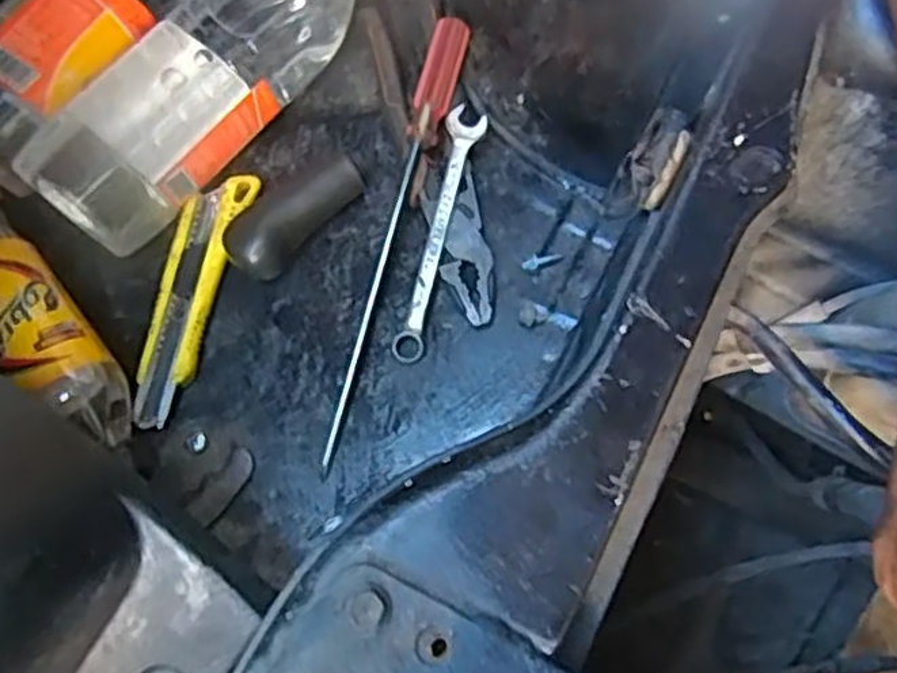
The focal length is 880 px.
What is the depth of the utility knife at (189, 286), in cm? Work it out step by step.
Edge pixels: (232, 176), (141, 430)
Physical size parallel to the image plane ≈ 15.8 cm
Size in pixels = √((232 - 141)² + (430 - 176)²) = 270 px
Depth = focal length · physical size / size in pixels = 880 · 15.8 / 270 = 51.5 cm
